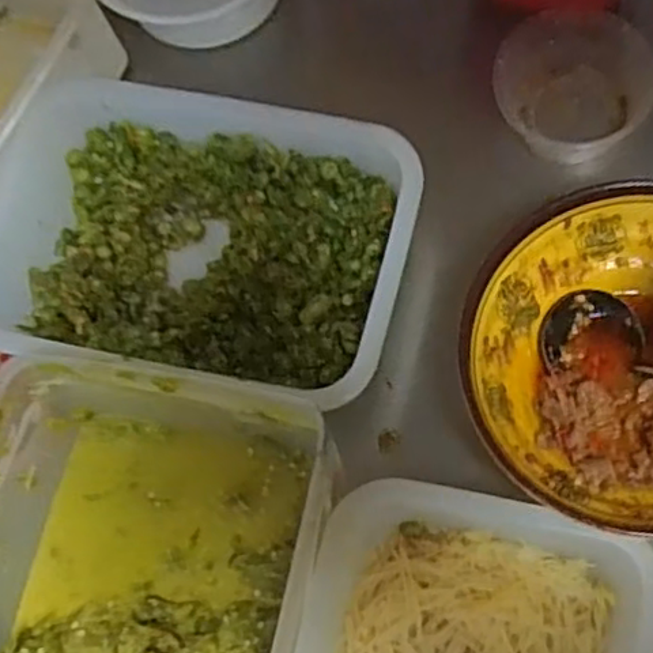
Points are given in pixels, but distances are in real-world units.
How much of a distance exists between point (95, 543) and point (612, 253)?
1.328 ft

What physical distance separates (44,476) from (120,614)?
0.106 meters

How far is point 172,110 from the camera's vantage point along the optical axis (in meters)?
0.651

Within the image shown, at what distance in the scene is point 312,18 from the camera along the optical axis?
2.474 feet

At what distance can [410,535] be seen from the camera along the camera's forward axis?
0.496 m

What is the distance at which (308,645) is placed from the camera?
0.445m

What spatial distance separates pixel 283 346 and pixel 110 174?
198 mm

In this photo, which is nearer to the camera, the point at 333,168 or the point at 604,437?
the point at 604,437

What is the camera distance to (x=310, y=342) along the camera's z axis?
21.65 inches

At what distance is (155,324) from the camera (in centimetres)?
56.9

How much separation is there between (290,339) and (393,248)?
92mm

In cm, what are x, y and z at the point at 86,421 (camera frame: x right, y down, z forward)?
(-16.7, 7.4, 60.1)

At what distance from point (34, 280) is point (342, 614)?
1.088ft

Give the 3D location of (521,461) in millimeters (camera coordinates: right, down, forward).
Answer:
(120, 83, 467)

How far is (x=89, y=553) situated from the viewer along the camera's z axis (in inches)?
22.06

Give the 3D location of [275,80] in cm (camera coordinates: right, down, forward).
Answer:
(-3.7, -20.5, 76.9)

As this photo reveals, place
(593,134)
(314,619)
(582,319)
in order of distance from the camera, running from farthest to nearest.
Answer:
(593,134)
(582,319)
(314,619)

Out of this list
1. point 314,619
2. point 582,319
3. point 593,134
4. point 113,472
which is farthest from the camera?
point 593,134

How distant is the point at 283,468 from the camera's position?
0.557 m

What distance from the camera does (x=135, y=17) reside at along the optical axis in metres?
0.718

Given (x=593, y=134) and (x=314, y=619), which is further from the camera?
(x=593, y=134)

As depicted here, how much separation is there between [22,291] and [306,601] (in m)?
0.314

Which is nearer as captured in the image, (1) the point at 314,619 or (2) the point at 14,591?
(1) the point at 314,619
